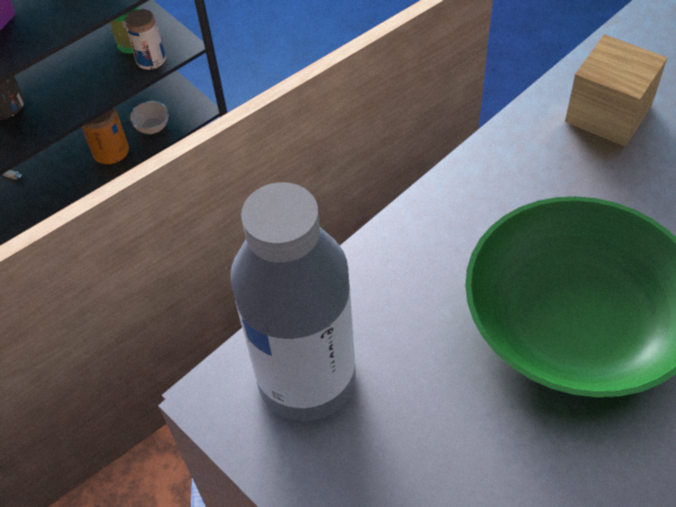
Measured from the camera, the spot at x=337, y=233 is 146.1 cm away.
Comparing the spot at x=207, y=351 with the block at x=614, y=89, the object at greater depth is the spot at x=207, y=351.
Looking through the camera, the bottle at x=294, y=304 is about 37.3 cm away.
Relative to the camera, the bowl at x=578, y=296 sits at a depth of 48.3 cm.
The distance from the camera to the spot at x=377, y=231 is 51.9 cm.
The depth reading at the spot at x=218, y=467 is 44.4 cm.
